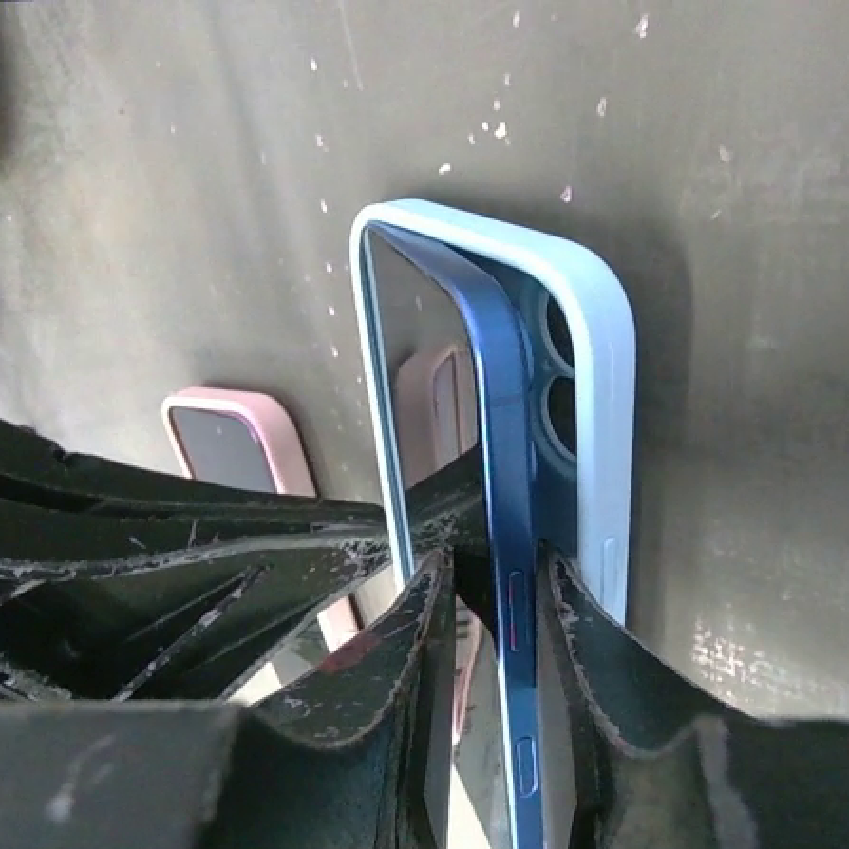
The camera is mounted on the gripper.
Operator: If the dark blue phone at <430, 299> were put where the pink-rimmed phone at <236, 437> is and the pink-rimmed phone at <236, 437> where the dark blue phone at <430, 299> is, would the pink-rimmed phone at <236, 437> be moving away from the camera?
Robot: no
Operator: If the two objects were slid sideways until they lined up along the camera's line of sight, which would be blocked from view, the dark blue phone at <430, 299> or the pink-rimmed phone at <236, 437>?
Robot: the pink-rimmed phone
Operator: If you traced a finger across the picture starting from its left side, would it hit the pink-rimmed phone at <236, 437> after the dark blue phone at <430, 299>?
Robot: no
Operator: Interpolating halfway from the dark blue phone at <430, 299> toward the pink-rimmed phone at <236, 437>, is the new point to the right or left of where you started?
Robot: left
